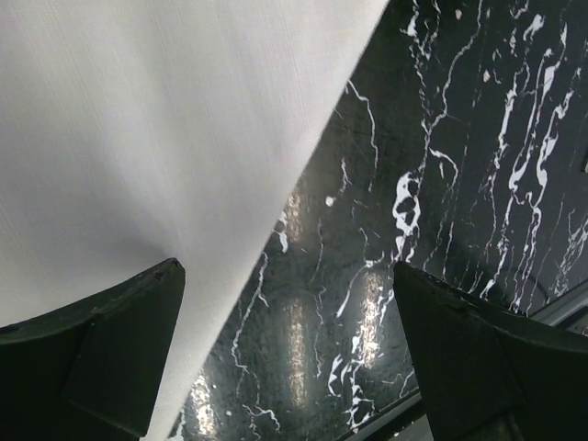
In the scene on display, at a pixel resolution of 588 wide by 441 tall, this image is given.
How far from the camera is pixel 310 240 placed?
192 mm

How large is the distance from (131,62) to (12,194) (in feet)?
0.194

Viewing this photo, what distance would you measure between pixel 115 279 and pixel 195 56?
0.303 feet

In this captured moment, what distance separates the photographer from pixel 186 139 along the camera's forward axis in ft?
0.460

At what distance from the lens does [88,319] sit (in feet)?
0.269

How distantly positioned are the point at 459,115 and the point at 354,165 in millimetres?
88

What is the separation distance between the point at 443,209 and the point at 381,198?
64 millimetres

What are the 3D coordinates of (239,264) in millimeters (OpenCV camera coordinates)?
(-27, 19, 173)

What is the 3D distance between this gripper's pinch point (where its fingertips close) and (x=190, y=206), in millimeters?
50

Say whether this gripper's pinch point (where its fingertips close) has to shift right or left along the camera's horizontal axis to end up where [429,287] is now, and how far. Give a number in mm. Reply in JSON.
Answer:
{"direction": "right", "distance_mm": 44}

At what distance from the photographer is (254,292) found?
18.4 centimetres

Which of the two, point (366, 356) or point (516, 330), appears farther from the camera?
point (366, 356)

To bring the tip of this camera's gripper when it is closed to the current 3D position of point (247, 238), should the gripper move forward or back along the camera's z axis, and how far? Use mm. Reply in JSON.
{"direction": "forward", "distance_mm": 21}

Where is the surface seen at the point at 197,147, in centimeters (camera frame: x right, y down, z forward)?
(-3.9, -3.1, 14.3)

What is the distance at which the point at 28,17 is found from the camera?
104mm

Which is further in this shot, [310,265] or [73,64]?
[310,265]

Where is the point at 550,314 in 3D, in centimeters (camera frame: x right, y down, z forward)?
(32.2, 11.4, 44.6)

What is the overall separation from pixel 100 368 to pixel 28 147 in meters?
0.078

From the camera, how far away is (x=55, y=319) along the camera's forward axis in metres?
0.083

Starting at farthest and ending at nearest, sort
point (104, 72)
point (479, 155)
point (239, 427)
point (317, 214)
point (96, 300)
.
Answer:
point (479, 155), point (239, 427), point (317, 214), point (104, 72), point (96, 300)

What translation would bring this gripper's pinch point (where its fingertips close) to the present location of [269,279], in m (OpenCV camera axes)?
(-0.011, 0.010, 0.037)

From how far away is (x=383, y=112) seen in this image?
19.0 centimetres

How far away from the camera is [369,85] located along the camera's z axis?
180mm

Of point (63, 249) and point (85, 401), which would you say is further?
point (63, 249)

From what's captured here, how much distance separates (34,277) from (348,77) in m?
0.155

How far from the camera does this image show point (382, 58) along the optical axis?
178 mm

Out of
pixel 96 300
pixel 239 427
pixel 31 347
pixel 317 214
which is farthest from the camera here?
pixel 239 427
